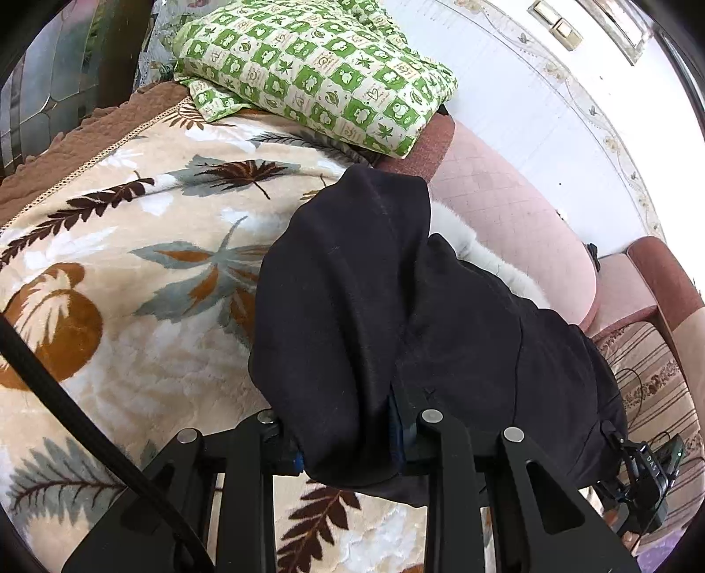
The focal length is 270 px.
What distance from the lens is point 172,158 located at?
0.903 ft

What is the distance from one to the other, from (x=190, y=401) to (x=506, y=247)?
0.592 meters

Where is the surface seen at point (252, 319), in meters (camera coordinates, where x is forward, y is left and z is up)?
(0.221, 0.084, -0.022)

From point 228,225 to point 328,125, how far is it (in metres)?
0.237

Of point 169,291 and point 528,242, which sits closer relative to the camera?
point 169,291

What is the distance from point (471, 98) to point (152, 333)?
0.817 metres

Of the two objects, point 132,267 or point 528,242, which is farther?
point 528,242

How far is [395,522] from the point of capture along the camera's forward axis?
169mm

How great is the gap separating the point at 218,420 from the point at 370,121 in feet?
1.313

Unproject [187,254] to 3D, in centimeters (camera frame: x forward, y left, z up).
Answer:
(21.5, 15.0, 3.7)

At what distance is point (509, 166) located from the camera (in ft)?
1.713

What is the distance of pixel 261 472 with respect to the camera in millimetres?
55

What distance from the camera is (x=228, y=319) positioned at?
0.683ft

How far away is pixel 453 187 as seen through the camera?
1.518 ft

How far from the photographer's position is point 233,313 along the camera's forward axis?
21.4 cm

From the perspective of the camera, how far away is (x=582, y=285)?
1.811 ft

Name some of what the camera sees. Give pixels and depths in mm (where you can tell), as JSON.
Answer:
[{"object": "black garment", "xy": [397, 309]}, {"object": "leaf blanket", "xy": [132, 265], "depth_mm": 173}]

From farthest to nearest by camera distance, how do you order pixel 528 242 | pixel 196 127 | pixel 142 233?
pixel 528 242
pixel 196 127
pixel 142 233
